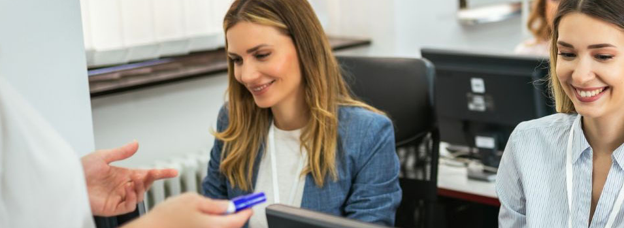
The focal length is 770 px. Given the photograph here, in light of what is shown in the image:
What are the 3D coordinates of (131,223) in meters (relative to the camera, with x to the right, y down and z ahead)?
(-0.25, 0.15, 1.06)

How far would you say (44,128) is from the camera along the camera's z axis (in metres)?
1.03

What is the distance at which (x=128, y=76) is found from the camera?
9.43 ft

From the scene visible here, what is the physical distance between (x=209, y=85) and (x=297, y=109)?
126 centimetres

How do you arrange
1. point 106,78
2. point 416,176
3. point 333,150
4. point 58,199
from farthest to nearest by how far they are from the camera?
point 106,78, point 416,176, point 333,150, point 58,199

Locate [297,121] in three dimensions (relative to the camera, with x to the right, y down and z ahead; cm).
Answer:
(-4, 2, 205)

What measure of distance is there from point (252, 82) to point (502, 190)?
68 centimetres

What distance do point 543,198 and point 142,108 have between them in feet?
5.81

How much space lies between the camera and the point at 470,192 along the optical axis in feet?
8.29

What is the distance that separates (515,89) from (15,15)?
1583 mm

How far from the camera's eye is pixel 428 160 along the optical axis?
234 centimetres

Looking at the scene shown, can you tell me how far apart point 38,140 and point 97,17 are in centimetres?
192

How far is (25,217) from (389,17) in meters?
3.01

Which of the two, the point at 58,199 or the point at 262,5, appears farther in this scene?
the point at 262,5

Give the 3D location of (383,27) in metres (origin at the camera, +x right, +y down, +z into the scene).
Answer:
(0.36, -0.44, 3.88)

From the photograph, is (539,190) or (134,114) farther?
(134,114)

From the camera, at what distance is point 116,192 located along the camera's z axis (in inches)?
54.6

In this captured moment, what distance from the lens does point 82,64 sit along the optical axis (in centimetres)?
164

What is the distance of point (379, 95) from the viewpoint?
2360mm

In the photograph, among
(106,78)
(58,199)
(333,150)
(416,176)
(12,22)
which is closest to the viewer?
(58,199)

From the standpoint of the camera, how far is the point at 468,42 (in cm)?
451

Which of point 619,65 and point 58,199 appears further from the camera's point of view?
point 619,65

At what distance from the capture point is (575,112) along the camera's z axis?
173cm
